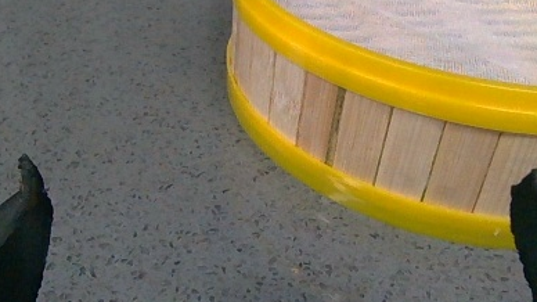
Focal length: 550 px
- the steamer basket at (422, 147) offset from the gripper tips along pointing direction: 0.077m
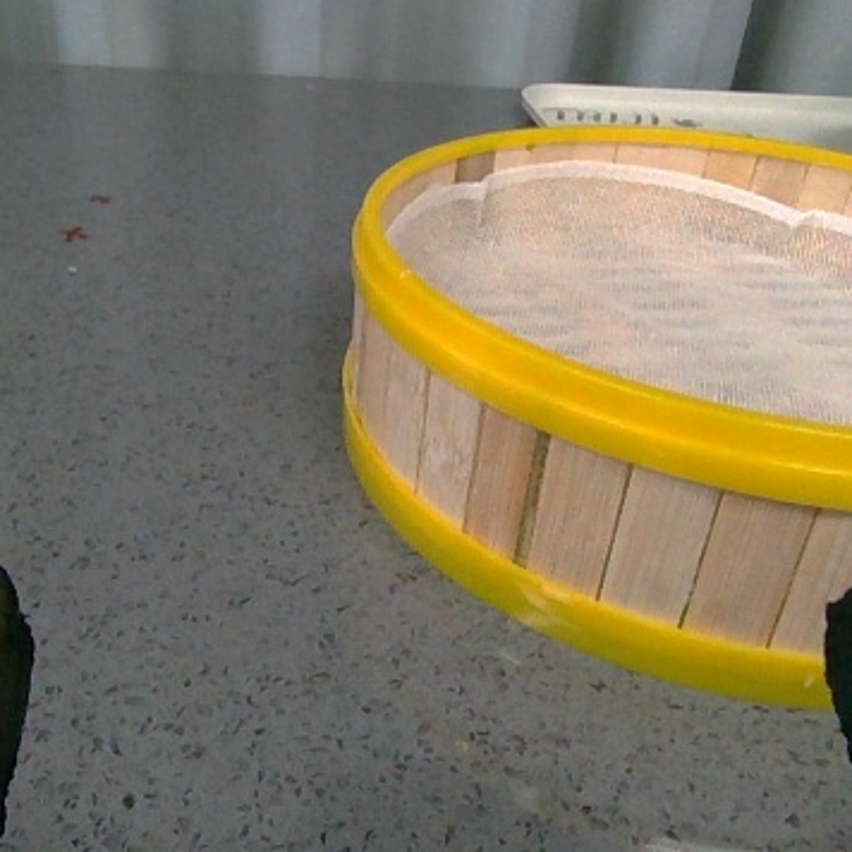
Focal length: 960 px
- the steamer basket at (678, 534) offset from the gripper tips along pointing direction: 0.079m
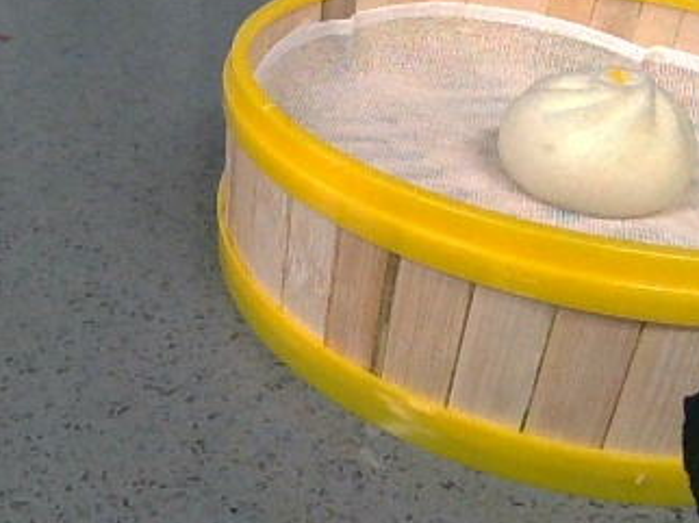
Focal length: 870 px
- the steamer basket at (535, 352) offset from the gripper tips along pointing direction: 0.074m
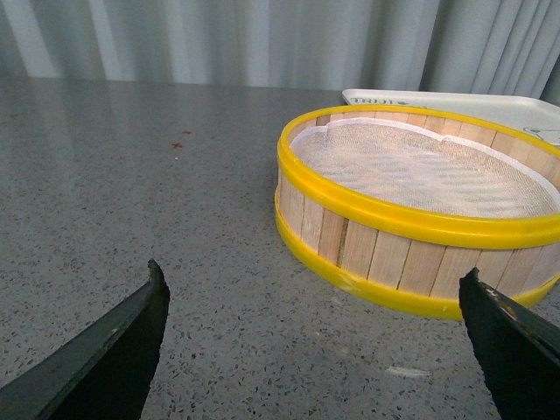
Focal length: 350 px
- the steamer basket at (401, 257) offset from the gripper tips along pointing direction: 0.077m
